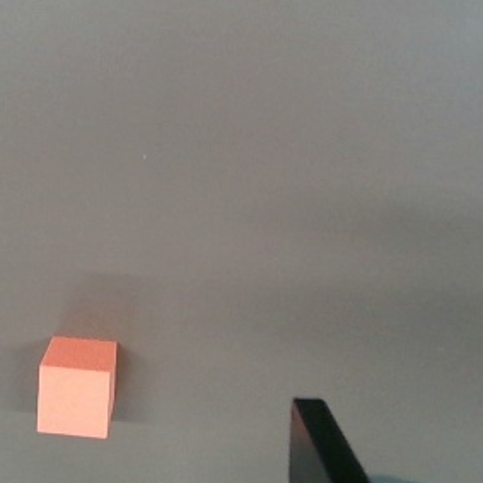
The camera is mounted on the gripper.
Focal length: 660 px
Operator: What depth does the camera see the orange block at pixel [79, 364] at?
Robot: about 22 inches
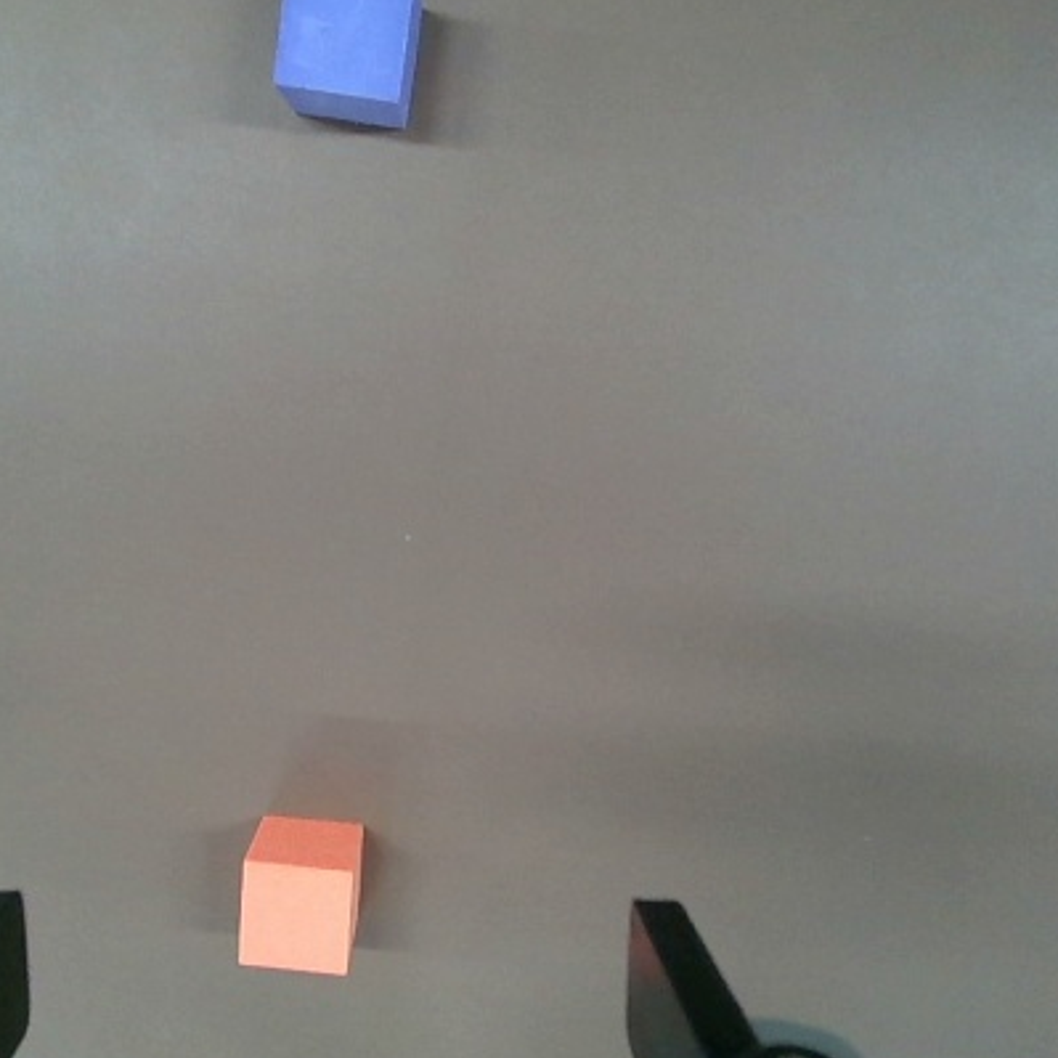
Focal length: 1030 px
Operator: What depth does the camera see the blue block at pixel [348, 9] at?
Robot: about 18 inches
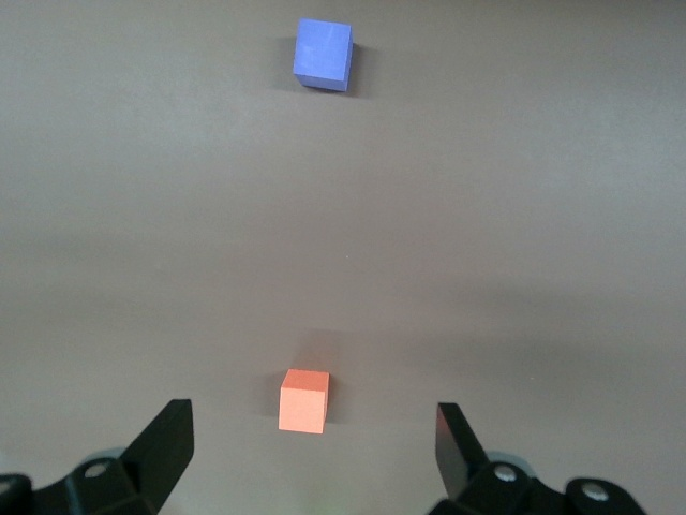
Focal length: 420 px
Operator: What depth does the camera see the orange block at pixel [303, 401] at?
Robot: about 22 inches
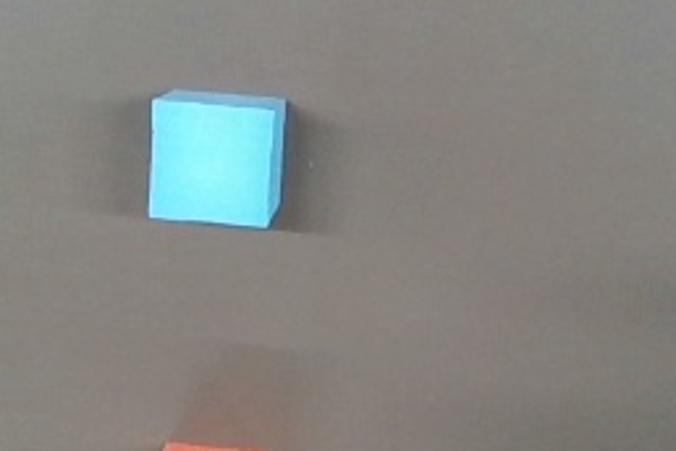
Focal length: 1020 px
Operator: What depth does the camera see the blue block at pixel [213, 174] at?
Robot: about 20 inches
